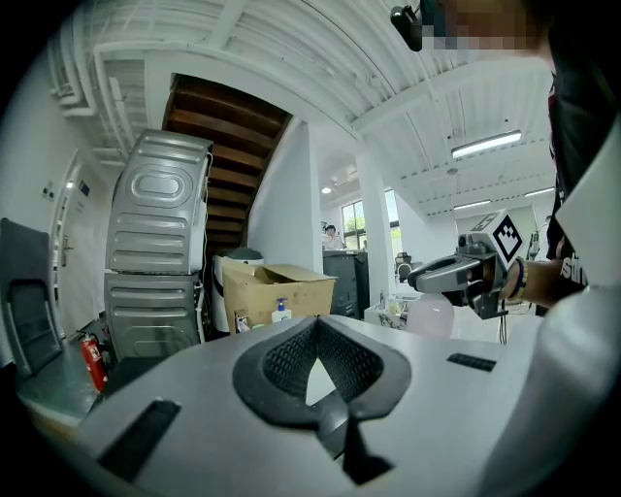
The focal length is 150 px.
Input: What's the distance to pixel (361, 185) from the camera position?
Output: 172 centimeters
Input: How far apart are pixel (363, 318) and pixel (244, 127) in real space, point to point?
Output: 252 centimeters
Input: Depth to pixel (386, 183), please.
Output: 234 centimeters
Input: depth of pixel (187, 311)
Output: 59 centimeters
